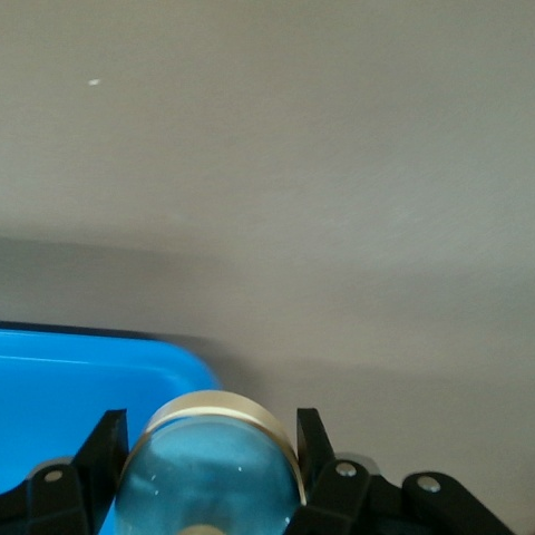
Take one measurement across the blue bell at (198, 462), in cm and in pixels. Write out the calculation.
Actual span ≈ 5.2 cm
Edges: (126, 462), (297, 462)
Apparent span = 297 - 126 = 171 px
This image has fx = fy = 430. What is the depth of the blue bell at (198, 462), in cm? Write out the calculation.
Depth = focal length × actual span / apparent span = 430 × 5.2 / 171 = 13.1 cm
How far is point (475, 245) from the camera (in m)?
0.24
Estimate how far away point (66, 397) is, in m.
0.23
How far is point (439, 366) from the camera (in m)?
0.24
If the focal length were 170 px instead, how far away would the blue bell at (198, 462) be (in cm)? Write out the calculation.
Depth = focal length × actual span / apparent span = 170 × 5.2 / 171 = 5.2 cm
